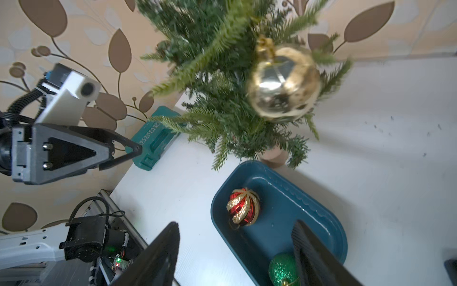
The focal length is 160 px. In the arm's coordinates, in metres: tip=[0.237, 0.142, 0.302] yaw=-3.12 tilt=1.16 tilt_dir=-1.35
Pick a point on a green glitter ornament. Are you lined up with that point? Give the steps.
Green glitter ornament: pixel (281, 269)
Where the gripper would land if lowered straight down: (296, 260)
Gap right in the picture ≈ -0.023 m
Gap up in the picture ≈ -0.014 m
Picture right, in the arm's axes = (cos(yaw), sin(yaw)) = (cos(-3.12), sin(-3.12)) = (-1.000, -0.022)
Picture up, in the arm's axes = (-sin(yaw), cos(yaw)) = (0.022, -1.000)
Move = gap right × picture right + gap up × picture up = -0.023 × (-1.000, -0.022) + (-0.014) × (0.022, -1.000) = (0.023, 0.015) m
Goal = tip + move = (0.237, 0.142) + (0.023, 0.015) = (0.260, 0.157) m
Distance to move = √(0.023² + 0.015²) = 0.027 m
Lined up (within 0.02 m)? 0.027 ≥ 0.02, so no
